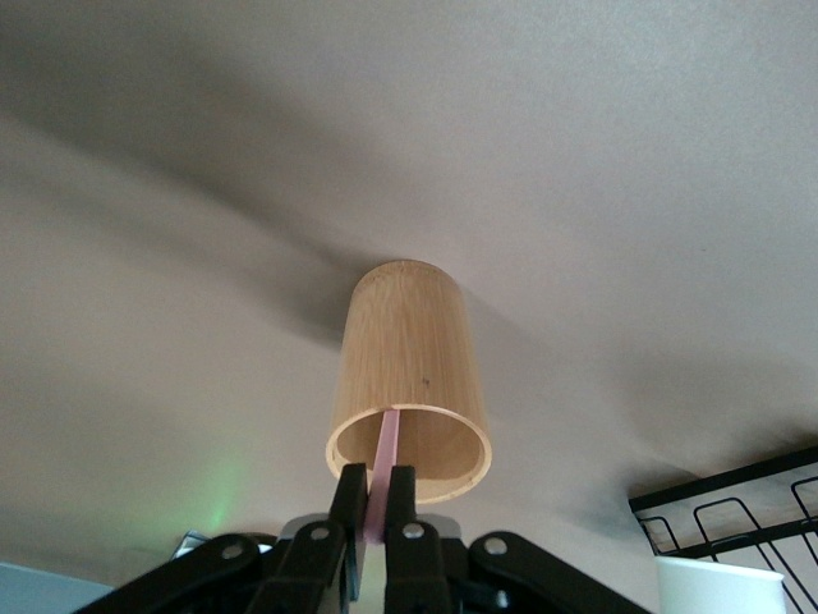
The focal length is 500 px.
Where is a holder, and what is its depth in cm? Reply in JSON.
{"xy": [413, 384], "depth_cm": 22.5}
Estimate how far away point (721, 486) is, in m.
0.450
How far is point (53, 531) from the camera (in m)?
0.544
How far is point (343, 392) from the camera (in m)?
0.246
